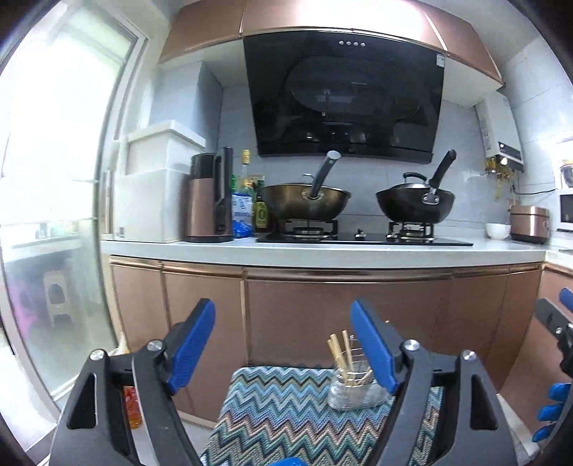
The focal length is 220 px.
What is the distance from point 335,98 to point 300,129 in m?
0.26

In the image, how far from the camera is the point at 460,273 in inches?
17.97

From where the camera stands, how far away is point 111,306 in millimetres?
702

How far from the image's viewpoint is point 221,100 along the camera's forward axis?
1040mm

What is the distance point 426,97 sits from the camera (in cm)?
66.0

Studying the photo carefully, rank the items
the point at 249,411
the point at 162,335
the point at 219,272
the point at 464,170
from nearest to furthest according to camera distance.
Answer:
the point at 249,411
the point at 219,272
the point at 162,335
the point at 464,170

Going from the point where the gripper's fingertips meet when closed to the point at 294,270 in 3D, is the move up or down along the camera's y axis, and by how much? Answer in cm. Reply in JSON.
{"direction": "down", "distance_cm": 3.2}

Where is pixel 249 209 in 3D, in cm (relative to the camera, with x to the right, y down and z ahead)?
(-12.7, -11.9, 80.0)

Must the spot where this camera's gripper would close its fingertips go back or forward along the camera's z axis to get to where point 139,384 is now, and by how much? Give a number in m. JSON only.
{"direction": "back", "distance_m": 0.081}

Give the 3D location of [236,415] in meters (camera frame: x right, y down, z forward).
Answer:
(-0.098, 0.366, 0.350)

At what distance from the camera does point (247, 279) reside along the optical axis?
0.53 metres

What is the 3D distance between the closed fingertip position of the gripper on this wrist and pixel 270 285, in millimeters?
401

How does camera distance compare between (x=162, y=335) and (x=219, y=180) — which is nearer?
(x=219, y=180)

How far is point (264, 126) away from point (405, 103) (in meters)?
0.62

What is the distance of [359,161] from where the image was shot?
998 mm

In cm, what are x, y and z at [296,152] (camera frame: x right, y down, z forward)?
(6.3, -42.2, 98.8)

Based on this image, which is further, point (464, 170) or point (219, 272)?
point (464, 170)

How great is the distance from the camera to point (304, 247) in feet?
1.67

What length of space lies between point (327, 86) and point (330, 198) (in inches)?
17.60

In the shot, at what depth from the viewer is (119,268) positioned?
0.59 m

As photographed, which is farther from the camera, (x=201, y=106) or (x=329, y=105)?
(x=201, y=106)

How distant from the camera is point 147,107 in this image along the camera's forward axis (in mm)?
747

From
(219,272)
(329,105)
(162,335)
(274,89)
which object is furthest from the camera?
(274,89)

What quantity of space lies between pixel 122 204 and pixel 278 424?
0.74 m

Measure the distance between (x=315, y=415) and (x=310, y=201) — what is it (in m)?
0.58

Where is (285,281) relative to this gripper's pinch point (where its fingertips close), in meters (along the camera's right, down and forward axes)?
(0.005, 0.060, 0.387)

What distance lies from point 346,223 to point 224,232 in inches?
25.68
